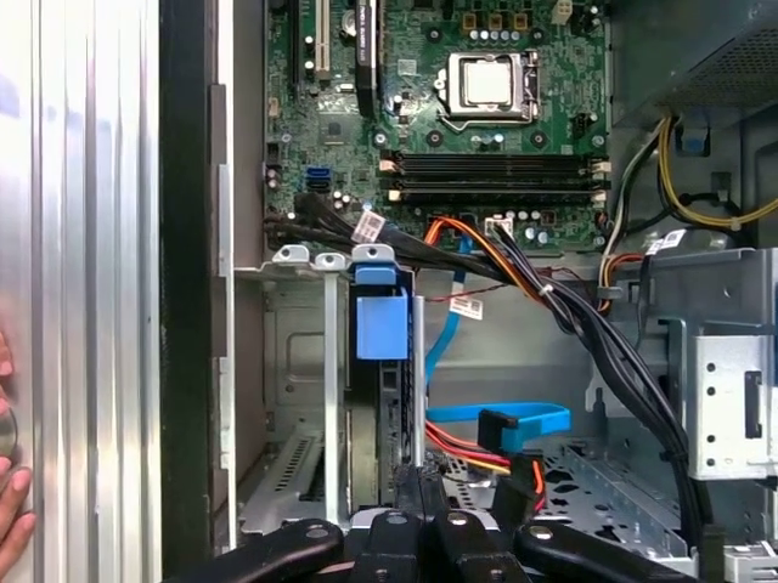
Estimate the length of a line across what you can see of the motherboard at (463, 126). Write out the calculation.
Actual size ≈ 24.4 cm
Edges: (268, 126), (608, 126)
Size in pixels = 608 - 268 = 340 px
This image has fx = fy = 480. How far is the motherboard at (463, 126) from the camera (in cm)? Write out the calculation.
Distance = focal length * actual size / size in pixels = 480 * 24.4 / 340 = 34.4 cm
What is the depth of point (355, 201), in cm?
34.0
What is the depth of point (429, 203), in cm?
34.0
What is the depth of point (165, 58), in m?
0.182
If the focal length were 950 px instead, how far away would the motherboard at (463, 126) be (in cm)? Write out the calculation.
Distance = focal length * actual size / size in pixels = 950 * 24.4 / 340 = 68.2 cm
